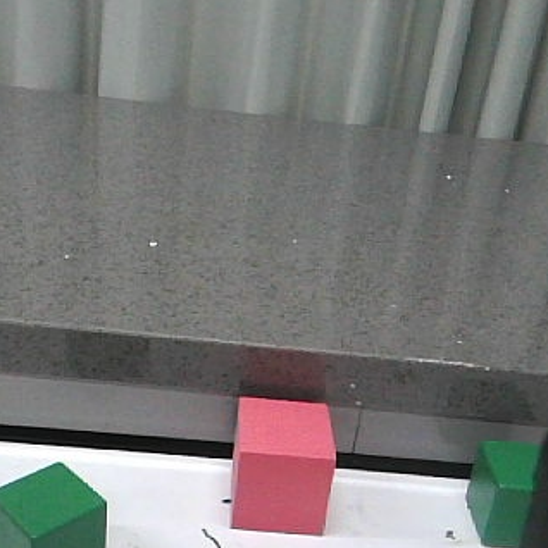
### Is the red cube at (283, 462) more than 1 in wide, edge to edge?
yep

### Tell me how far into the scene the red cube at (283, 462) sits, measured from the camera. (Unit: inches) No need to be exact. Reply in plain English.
20 in.

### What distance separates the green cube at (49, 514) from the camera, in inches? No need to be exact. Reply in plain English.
Depth: 18 in.

